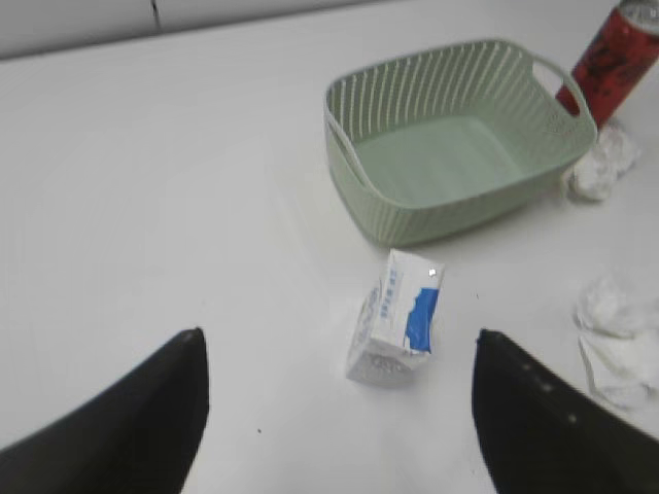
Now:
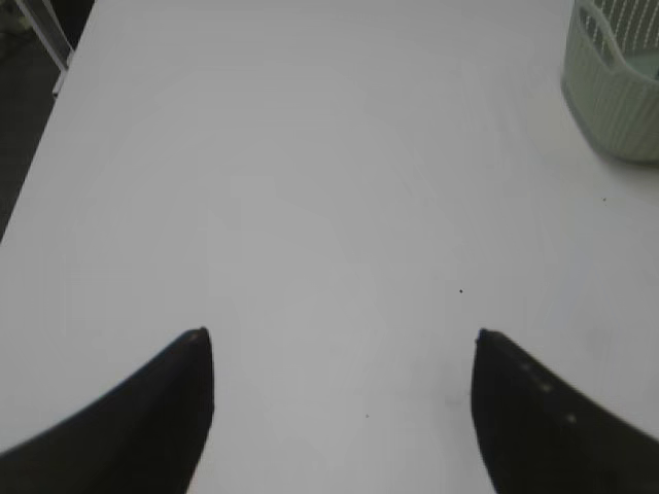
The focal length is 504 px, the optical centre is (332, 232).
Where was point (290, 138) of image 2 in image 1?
[41, 275]
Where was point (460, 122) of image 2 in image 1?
[236, 220]
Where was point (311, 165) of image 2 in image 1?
[73, 307]
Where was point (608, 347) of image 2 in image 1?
[400, 448]
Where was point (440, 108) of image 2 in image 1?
[212, 206]
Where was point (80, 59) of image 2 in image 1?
out of view
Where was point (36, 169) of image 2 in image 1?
out of view
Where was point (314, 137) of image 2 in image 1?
[71, 268]
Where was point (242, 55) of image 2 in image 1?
out of view
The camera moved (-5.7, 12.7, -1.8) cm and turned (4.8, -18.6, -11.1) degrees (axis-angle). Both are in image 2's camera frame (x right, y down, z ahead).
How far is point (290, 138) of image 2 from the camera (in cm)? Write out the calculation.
In image 1: (41, 275)
Lens distortion: small
Without the rotation = (41, 275) rotated by (-4.8, 18.6, 11.1) degrees = (222, 274)
Parallax in y = 274 - 138 = 136 px
Pixels from centre = 274 - 232 = 42 px
Depth = (focal length * move down - pixels from centre * move ahead) / parallax = (504 * 12.7 - 42 * (-1.8)) / 136 = (6400.8 - (-75.6)) / 136 = 6476.4 / 136 = 47.6 cm
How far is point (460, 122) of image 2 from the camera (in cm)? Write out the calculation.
In image 1: (236, 220)
Lens distortion: small
Without the rotation = (236, 220) rotated by (-4.8, 18.6, 11.1) degrees = (400, 260)
Parallax in y = 260 - 122 = 138 px
Pixels from centre = 260 - 232 = 28 px
Depth = (focal length * move down - pixels from centre * move ahead) / parallax = (504 * 12.7 - 28 * (-1.8)) / 138 = (6400.8 - (-50.4)) / 138 = 6451.2 / 138 = 46.7 cm
